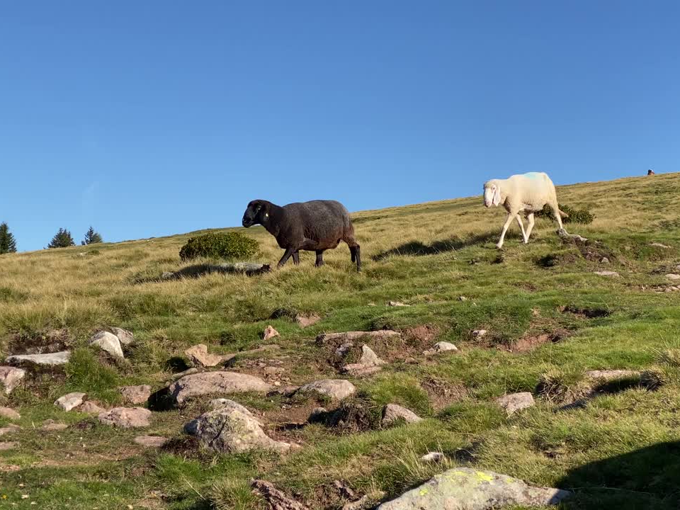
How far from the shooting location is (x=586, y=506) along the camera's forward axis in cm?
457

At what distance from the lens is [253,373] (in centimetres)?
1085

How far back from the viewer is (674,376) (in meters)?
7.44

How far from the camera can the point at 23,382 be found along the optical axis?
1036cm

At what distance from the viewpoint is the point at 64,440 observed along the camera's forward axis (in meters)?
7.92

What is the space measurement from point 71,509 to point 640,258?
62.5 feet

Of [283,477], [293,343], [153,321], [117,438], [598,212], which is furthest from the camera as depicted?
[598,212]

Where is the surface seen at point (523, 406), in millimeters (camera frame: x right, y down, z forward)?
(2191, 1818, 7988)

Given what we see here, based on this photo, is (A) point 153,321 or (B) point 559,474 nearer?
(B) point 559,474

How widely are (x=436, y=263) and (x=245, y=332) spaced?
8.93 metres

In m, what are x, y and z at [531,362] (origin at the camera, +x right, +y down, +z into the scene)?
(2.92, 1.64, 10.22)

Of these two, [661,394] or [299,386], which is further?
[299,386]

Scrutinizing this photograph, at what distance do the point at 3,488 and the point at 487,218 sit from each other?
110ft

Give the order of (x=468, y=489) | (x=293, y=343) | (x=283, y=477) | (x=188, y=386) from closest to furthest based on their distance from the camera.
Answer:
1. (x=468, y=489)
2. (x=283, y=477)
3. (x=188, y=386)
4. (x=293, y=343)

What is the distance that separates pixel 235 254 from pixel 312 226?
22.7ft

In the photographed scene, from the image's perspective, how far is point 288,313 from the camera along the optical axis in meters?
15.0

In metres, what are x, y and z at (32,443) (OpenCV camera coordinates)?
(-3.72, 2.28, 7.74)

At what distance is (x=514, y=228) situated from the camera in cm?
2551

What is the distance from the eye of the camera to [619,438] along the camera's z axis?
5725 mm

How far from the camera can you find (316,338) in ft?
41.5

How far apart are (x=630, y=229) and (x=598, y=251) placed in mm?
6368

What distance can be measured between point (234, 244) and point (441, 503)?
74.3 ft
